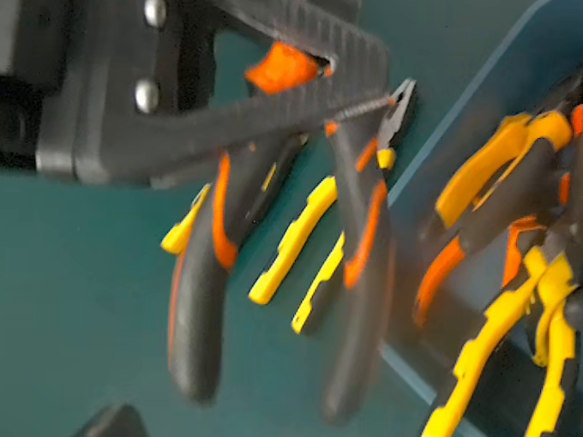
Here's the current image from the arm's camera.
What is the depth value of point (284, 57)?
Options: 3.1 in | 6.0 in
6.0 in
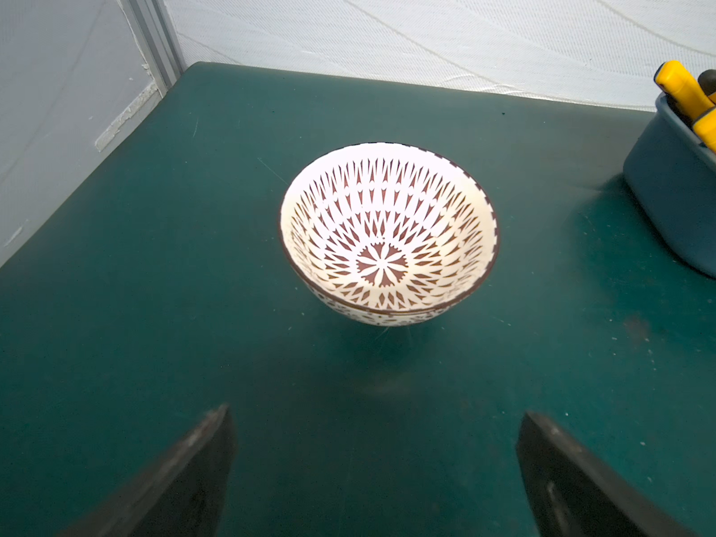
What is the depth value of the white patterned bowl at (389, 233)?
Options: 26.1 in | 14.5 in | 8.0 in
8.0 in
